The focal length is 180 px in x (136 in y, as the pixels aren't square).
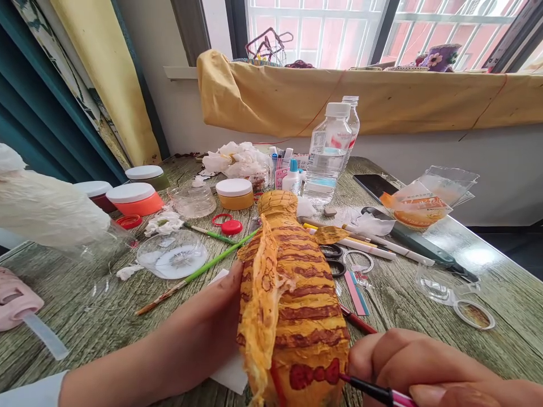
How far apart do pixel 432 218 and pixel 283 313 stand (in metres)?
0.308

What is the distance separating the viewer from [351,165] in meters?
0.552

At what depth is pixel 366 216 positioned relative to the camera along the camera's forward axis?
0.272m

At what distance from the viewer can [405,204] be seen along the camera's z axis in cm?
27.0

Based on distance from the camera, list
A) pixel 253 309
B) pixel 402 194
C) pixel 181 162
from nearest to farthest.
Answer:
pixel 253 309 < pixel 402 194 < pixel 181 162

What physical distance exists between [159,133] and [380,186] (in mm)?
642

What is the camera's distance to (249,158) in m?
0.360

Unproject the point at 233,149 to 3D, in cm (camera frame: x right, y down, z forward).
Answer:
(-7.6, -14.6, 36.8)

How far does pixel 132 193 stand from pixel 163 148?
36.3cm

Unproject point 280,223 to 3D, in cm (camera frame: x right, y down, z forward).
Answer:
(0.8, 2.1, 15.0)

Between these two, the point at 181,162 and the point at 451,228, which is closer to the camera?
the point at 451,228

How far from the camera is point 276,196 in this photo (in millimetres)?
182

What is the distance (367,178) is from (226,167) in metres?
0.351

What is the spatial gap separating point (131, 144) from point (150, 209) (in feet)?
0.834

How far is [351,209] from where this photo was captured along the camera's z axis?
1.110 feet

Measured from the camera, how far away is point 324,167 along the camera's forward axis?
1.002ft

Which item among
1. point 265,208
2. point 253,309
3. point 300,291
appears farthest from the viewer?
point 265,208

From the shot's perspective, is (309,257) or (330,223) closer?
(309,257)

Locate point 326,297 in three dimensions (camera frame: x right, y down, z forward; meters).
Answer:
(0.031, 0.072, 0.102)

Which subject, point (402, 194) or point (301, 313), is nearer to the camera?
point (301, 313)

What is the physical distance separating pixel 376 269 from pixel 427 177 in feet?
0.706

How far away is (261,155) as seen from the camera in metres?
0.374

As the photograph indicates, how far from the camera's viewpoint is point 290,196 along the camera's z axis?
0.182 metres
